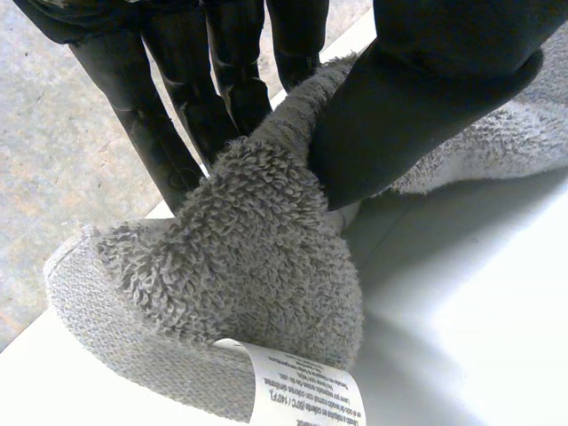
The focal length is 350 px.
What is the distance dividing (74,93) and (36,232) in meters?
0.25

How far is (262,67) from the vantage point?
0.76 meters

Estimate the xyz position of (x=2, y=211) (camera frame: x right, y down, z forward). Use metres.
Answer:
(-0.466, -0.007, 0.569)

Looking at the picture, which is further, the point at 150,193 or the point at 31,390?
the point at 150,193

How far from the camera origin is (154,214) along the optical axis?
26.03 inches

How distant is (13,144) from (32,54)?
147 mm

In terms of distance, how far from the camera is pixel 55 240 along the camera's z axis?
2.017 ft

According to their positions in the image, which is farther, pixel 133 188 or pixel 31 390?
pixel 133 188

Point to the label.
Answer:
[302,390]

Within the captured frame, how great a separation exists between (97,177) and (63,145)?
0.07 meters

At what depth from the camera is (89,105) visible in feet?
1.99

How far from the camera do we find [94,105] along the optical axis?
609 mm

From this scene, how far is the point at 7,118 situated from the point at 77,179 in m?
0.13

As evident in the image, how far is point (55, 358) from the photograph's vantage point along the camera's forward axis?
18.35 inches

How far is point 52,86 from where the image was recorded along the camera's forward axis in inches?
22.60

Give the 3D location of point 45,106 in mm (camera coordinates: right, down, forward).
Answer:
(-398, -182, 574)

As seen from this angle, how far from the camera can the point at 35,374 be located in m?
0.47
